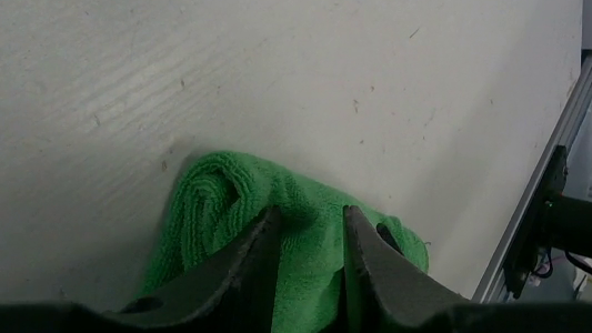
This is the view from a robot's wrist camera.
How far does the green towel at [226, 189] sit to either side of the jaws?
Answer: Approximately 2.9 cm left.
